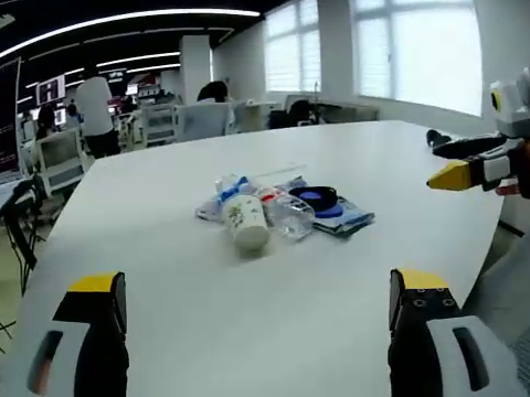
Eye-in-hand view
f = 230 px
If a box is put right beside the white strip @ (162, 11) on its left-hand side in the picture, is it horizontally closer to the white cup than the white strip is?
No.
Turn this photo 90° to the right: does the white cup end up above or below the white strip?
Below.
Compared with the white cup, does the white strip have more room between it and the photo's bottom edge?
Yes.
